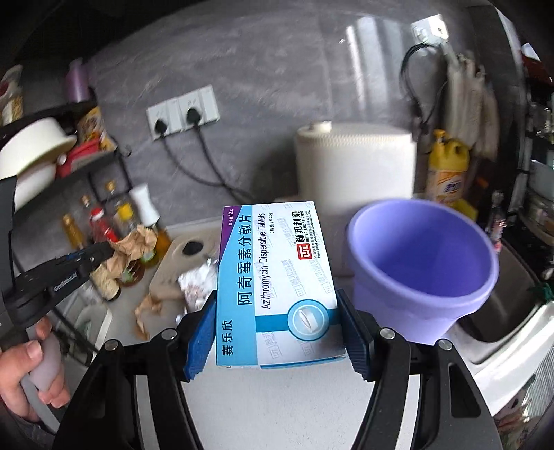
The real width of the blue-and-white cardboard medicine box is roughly 6 centimeters.
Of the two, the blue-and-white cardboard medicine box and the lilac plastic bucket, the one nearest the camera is the blue-and-white cardboard medicine box.
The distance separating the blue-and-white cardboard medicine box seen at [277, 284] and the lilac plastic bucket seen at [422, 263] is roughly 30 centimeters.
